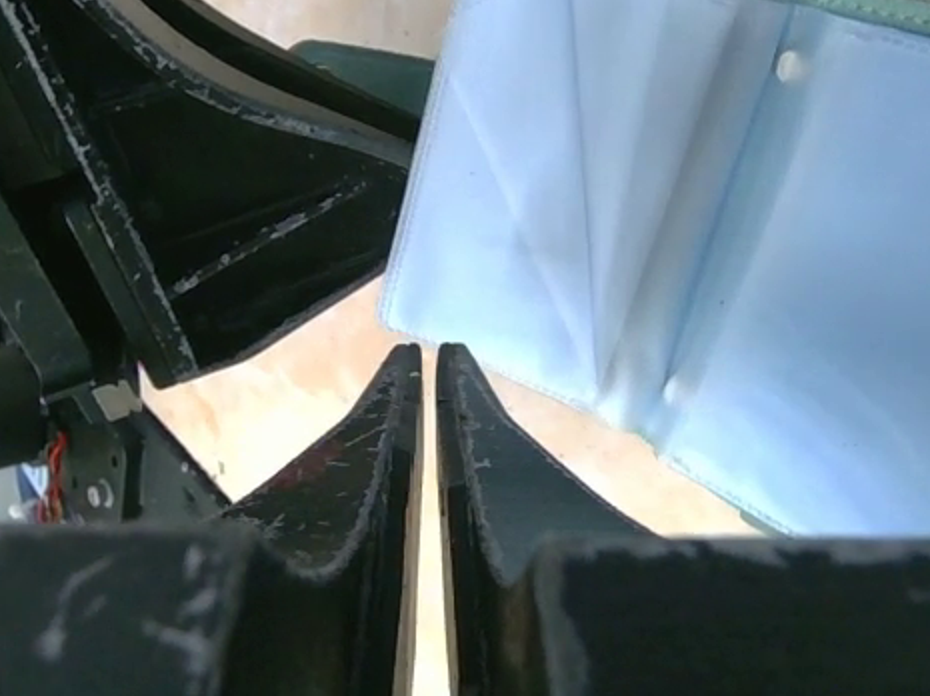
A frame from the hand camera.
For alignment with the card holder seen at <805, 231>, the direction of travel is right.
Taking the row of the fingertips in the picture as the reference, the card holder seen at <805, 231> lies above it.
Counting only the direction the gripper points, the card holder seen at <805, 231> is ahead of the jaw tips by 0.029 meters.
